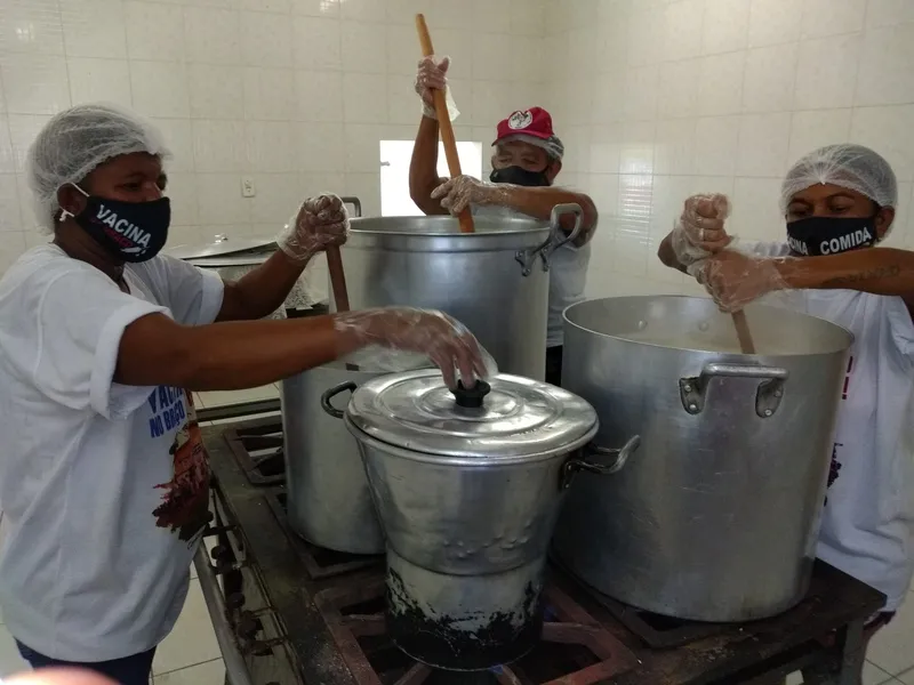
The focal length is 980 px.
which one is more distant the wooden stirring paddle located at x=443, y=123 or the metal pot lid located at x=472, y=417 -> wooden stirring paddle
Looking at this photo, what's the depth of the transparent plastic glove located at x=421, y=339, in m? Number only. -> 1.44
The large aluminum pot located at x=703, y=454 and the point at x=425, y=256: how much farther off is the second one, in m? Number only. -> 0.30
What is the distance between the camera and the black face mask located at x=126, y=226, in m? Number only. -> 1.66
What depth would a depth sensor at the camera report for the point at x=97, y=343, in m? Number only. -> 1.44
